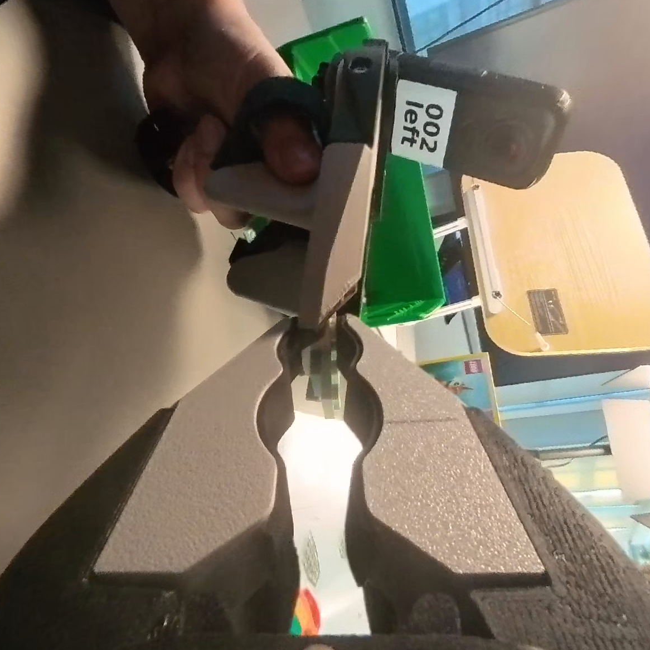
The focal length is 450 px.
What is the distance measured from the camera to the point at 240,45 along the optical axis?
0.21 meters

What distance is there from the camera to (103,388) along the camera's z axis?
0.572ft

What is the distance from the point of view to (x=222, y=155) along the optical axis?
0.576ft

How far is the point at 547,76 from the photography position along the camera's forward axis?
1.38 m

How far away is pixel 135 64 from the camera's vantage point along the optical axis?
0.797 feet

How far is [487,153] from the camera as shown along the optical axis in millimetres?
230

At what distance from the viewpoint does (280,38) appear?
475 mm

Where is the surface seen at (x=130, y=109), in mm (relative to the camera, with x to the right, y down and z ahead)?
(-95, -104, 229)

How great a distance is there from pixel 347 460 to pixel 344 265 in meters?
0.24

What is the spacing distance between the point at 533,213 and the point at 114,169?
24.79 inches

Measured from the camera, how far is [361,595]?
0.35 meters

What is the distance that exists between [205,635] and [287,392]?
6.1cm

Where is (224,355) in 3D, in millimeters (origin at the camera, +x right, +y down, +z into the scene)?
(-58, 19, 262)

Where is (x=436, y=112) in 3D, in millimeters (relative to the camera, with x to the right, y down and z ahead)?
(54, -102, 230)

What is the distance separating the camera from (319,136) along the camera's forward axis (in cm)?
16.9
